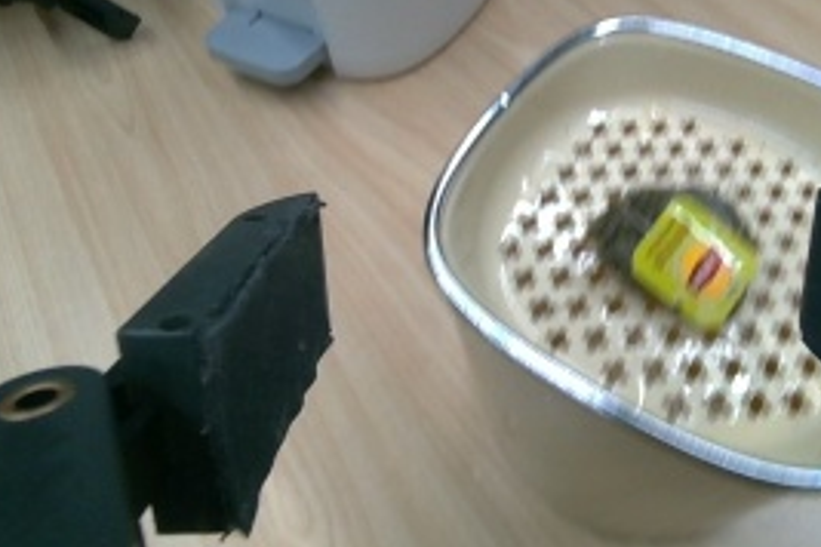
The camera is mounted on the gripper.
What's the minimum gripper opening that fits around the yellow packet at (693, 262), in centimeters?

Around 3.2 centimeters.

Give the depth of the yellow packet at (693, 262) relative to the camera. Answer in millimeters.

Around 192 millimeters.

